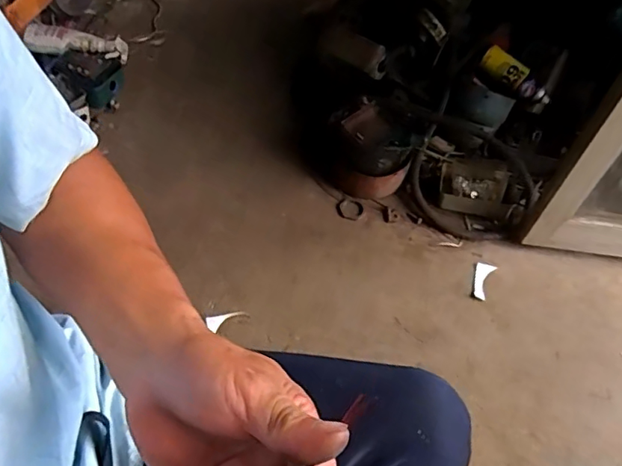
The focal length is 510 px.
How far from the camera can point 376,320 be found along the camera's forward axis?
0.992m

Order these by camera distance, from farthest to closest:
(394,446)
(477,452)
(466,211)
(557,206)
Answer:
(466,211) → (557,206) → (477,452) → (394,446)

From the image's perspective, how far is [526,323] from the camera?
101.7cm

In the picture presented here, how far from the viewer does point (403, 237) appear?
3.688 feet

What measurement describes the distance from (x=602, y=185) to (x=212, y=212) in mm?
821

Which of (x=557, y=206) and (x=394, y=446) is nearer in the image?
(x=394, y=446)

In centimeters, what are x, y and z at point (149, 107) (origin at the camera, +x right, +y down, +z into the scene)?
(-43.8, -34.1, 139.6)

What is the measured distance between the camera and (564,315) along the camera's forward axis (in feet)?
3.377

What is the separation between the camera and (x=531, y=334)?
1001 mm

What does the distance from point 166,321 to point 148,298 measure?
0.085 ft

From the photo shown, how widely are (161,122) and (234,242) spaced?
478mm

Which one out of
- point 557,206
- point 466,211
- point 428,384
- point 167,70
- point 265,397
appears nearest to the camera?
point 265,397

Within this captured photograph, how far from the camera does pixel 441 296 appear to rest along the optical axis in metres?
1.043

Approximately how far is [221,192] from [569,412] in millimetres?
842

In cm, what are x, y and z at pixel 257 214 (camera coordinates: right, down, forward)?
(-11.9, -4.1, 113.8)

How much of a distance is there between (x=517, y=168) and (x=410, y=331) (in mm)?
497

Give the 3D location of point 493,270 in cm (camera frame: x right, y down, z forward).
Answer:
(38.6, 8.0, 108.9)

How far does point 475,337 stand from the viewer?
0.989 meters

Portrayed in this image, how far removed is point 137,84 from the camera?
1.439 metres

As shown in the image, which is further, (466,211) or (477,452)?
(466,211)

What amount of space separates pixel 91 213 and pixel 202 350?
6.24 inches

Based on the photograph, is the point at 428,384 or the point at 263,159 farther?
the point at 263,159

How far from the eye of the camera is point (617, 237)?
1.068 m
